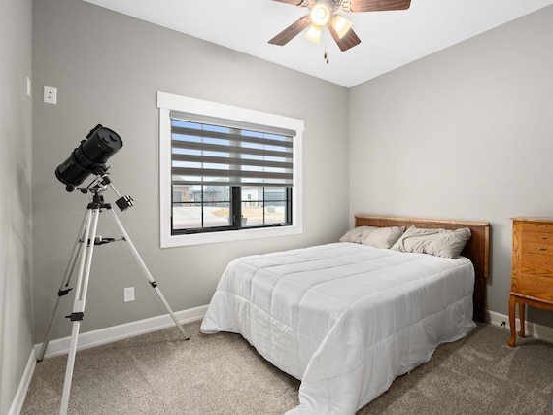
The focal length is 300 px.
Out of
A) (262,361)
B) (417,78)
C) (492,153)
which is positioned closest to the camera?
(262,361)

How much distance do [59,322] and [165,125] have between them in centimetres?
180

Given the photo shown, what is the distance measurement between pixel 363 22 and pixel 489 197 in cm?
199

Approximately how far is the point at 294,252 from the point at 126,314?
159 cm

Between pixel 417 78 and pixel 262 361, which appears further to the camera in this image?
pixel 417 78

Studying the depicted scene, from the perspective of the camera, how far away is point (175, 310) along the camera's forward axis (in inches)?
112

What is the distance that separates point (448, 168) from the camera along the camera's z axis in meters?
3.11

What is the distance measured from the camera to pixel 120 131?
258cm

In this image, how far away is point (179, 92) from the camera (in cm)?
285

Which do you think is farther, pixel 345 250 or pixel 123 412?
pixel 345 250

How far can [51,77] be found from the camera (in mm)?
2294

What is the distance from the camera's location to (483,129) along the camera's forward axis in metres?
2.82

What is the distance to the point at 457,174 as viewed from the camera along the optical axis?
303cm

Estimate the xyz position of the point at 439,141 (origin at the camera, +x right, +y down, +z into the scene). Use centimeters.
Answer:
(176, -71, 318)

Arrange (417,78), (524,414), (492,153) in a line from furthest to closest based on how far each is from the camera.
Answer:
(417,78)
(492,153)
(524,414)

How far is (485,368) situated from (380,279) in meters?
0.91

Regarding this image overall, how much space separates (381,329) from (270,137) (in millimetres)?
2459

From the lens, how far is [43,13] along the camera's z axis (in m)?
2.25

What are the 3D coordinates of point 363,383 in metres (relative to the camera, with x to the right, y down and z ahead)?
(0.48, 0.96, 1.63)

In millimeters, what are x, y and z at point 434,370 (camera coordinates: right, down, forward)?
(1064, 1095, 1985)

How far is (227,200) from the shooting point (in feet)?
10.8

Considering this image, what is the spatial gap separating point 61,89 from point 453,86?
11.7ft

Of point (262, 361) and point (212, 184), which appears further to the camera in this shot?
point (212, 184)
